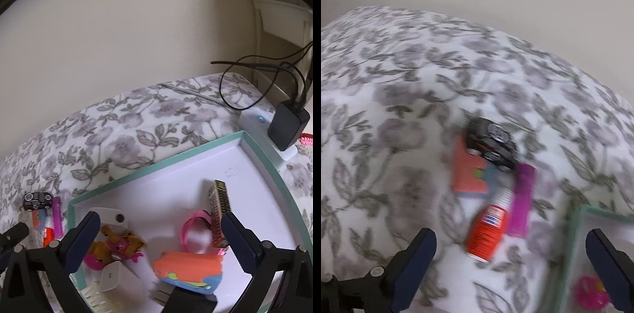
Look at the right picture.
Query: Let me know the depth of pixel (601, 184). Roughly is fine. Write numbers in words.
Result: Twenty-two centimetres
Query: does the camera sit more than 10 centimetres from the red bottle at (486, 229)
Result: Yes
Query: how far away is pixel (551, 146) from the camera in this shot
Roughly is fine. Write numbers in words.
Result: Twenty-four centimetres
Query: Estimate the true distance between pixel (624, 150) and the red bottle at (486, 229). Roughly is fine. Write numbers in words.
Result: Twenty-six centimetres
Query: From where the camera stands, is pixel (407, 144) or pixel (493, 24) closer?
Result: Pixel (407, 144)
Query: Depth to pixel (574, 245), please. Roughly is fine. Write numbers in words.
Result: Sixteen centimetres
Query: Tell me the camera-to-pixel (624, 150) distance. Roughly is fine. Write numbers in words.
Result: Twenty-six centimetres
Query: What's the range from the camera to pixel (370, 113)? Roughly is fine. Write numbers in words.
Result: Twenty-four centimetres
